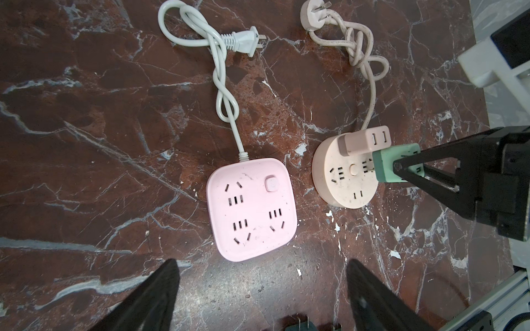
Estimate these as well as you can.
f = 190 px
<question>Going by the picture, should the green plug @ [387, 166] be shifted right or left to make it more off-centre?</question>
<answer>right</answer>
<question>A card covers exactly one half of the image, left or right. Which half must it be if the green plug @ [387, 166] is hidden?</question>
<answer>right</answer>
